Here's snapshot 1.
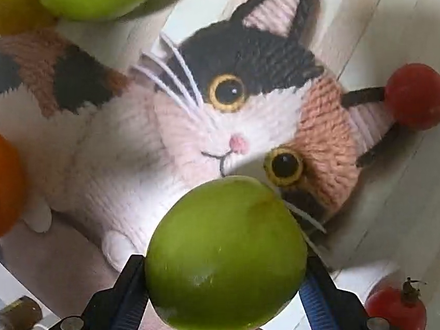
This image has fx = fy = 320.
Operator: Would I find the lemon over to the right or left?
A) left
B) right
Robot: A
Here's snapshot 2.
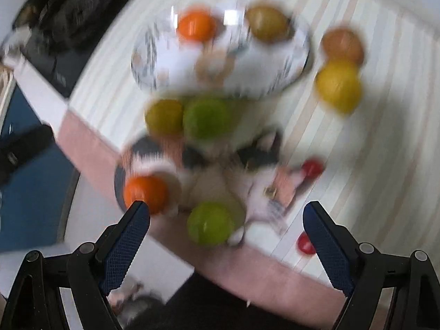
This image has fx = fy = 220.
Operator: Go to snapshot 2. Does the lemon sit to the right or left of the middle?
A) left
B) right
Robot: B
